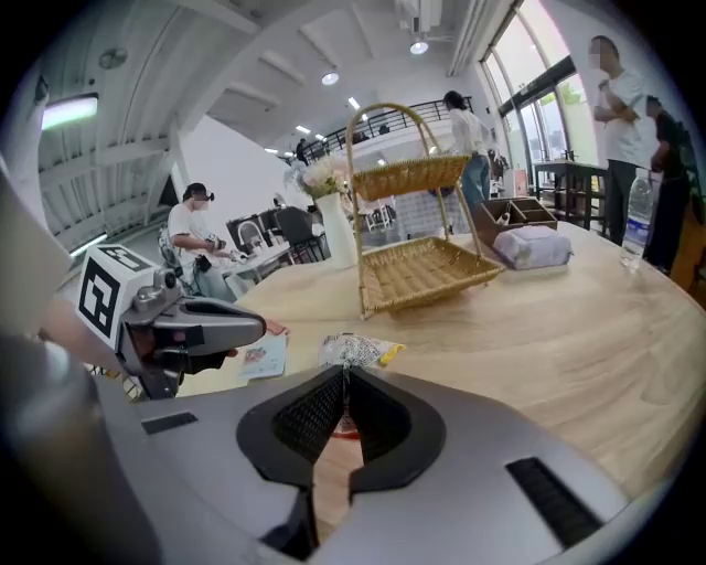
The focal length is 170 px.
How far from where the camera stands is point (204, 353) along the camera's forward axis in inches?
4.58

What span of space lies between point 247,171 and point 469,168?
132.81 inches

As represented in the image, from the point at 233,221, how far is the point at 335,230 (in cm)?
217.1

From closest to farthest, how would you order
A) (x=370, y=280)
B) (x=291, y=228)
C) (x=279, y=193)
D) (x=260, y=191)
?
(x=370, y=280), (x=291, y=228), (x=260, y=191), (x=279, y=193)

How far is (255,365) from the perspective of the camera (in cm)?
24.9

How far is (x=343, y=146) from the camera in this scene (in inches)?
178.42

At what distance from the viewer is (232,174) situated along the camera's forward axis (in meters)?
2.084

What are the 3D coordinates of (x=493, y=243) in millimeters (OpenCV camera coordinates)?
(361, -102, 340)

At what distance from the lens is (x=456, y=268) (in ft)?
0.985

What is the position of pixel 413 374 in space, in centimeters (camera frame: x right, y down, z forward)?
(7.3, 10.7, 17.5)

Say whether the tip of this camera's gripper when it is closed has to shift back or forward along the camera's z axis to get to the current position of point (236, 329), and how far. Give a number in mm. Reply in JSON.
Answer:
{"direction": "forward", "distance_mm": 31}

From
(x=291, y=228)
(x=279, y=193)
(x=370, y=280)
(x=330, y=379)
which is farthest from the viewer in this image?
(x=279, y=193)

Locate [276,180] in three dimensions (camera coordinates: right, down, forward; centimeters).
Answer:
(-165.9, -229.0, 316.2)

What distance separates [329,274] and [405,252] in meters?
0.256

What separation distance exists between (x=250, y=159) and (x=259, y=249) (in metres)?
2.462

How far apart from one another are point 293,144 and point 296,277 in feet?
21.026

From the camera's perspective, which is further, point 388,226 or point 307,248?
point 388,226

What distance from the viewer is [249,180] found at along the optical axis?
245.9cm

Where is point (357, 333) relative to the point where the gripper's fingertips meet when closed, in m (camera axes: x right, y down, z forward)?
(0.018, 0.029, 0.159)

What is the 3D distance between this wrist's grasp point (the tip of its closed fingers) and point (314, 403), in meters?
0.037

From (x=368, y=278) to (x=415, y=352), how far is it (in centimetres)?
19.4

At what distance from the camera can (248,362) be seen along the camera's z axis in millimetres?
259

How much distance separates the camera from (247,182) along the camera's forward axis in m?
2.406

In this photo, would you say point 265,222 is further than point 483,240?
Yes

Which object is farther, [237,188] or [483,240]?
[237,188]

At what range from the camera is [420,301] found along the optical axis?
0.224 meters

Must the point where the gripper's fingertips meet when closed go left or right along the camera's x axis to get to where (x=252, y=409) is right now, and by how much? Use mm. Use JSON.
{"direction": "left", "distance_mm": 30}
